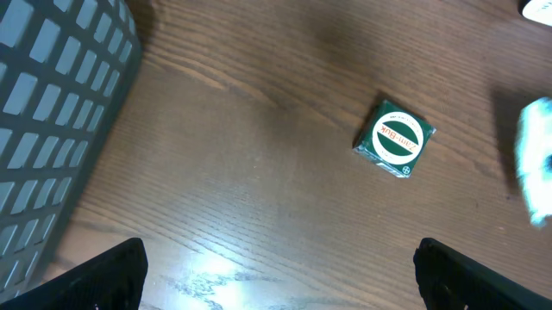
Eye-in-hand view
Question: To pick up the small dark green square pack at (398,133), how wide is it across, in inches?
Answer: 2.5

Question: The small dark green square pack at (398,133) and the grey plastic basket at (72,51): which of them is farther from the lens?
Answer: small dark green square pack

